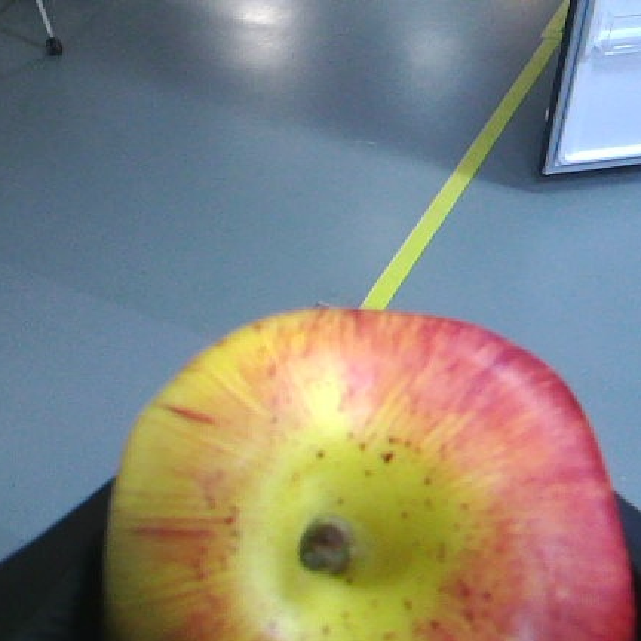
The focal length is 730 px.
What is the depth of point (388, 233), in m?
1.868
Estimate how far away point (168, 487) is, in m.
0.088
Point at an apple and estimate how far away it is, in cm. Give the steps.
Location: (367, 515)
Edge pixels: (112, 510), (616, 510)
Span in pixels = 616 - 112 = 504 px
Physical span ≈ 6.3 cm
Depth = focal length · physical span / span in pixels = 730 · 6.3 / 504 = 9.1 cm
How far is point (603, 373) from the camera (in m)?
1.547
